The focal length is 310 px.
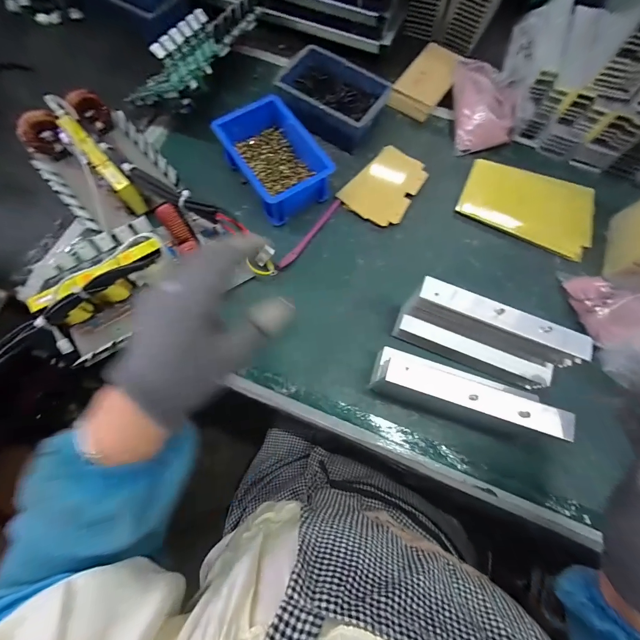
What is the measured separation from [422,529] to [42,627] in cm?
34.0

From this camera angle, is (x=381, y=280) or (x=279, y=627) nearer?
(x=279, y=627)

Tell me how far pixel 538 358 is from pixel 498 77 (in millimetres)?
407

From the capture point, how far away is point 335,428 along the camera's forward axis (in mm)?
348

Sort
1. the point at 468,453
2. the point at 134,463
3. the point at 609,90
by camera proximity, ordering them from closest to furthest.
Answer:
the point at 134,463 < the point at 468,453 < the point at 609,90

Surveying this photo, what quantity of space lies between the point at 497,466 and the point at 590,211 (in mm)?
367

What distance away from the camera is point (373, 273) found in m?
0.41

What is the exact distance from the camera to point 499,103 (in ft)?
1.46

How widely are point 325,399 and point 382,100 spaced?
40.1cm

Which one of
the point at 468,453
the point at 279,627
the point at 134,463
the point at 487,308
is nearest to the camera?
the point at 279,627

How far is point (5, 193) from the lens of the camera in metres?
0.43

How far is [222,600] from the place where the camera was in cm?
18.2

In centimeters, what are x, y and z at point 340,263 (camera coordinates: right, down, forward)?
(2.7, -7.5, 41.3)

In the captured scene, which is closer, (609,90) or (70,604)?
(70,604)

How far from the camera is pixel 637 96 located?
0.38m

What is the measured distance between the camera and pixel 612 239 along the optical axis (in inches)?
15.97

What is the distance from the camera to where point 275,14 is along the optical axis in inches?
19.52

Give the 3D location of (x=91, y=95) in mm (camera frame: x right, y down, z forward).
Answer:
(-303, -298, 414)

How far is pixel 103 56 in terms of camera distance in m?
0.58

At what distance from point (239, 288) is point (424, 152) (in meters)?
0.34

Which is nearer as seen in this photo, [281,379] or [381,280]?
[281,379]

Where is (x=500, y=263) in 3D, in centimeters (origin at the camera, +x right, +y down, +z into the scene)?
(23.1, -7.3, 40.0)

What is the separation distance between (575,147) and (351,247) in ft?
1.19
